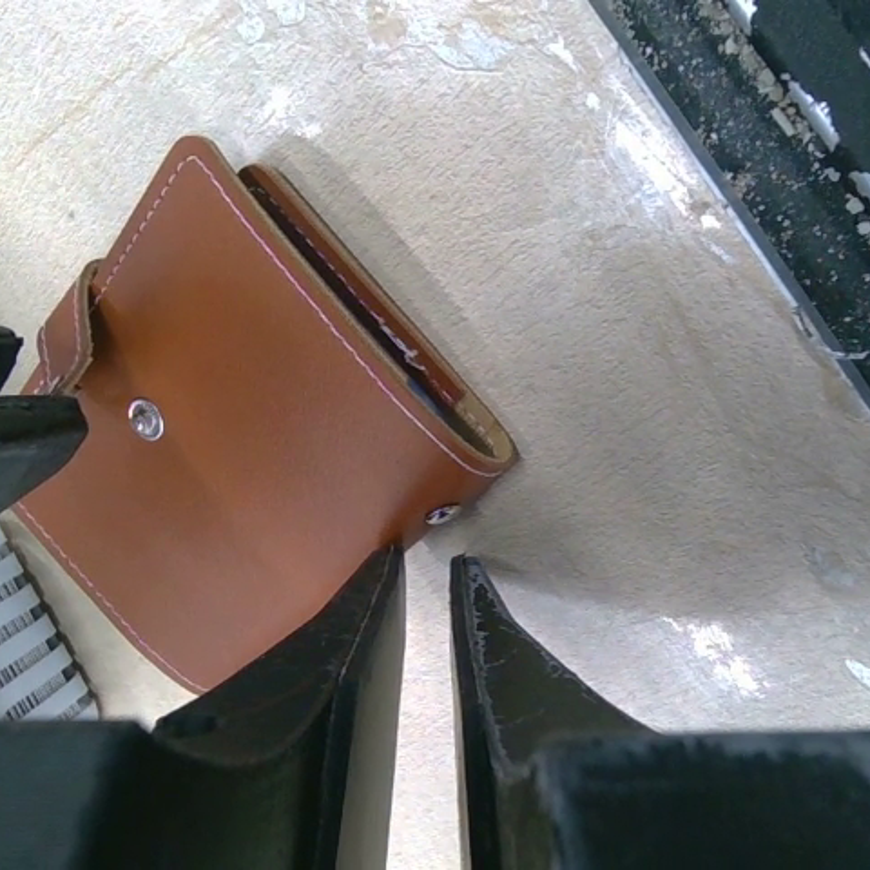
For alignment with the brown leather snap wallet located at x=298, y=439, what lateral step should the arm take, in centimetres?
2.3 centimetres left
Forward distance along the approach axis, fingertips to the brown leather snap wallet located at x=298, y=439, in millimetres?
approximately 16 millimetres
